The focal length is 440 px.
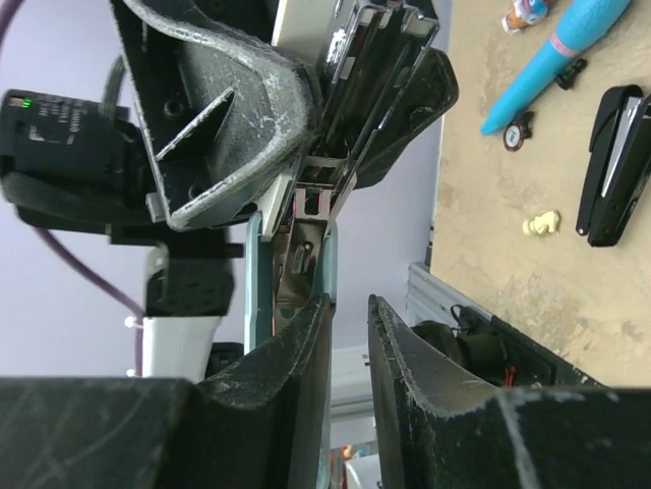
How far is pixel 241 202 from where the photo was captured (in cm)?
13.6

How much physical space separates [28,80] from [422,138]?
0.615m

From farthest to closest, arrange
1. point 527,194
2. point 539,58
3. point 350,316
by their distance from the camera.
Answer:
point 350,316
point 527,194
point 539,58

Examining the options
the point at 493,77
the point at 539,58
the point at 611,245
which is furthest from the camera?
the point at 493,77

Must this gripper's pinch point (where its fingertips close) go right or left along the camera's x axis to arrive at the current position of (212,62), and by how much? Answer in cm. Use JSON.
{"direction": "left", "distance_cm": 3.8}

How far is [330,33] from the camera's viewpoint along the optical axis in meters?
0.098

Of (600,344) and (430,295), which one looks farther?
(430,295)

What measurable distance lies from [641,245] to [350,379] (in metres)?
0.569

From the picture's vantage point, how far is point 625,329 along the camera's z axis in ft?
1.394

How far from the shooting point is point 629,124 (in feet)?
1.269

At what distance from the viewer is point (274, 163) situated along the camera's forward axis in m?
0.106

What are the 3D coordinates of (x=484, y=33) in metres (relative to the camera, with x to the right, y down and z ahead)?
(0.228, -0.302, 0.621)

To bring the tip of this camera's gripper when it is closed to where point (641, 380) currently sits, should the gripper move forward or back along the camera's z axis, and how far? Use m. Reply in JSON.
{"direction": "forward", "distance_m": 0.261}

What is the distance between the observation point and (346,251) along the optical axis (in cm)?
83.0

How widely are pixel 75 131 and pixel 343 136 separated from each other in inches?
6.28

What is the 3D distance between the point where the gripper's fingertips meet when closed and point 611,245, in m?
0.399

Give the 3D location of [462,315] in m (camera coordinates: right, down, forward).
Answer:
(0.217, 0.112, 0.686)

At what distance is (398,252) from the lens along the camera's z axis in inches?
33.88

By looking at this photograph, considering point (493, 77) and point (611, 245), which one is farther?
point (493, 77)

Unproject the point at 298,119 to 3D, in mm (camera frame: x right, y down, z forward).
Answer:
(-5, -25, 90)

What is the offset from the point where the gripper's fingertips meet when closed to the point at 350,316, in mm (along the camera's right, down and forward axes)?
(44, 113, 720)

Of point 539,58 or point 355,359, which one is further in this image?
point 355,359

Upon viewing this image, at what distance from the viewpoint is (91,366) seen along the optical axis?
2.559ft

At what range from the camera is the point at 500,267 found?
61.2cm

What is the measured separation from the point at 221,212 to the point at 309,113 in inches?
2.46

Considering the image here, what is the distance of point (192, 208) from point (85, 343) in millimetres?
755

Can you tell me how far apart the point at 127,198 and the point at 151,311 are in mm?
101
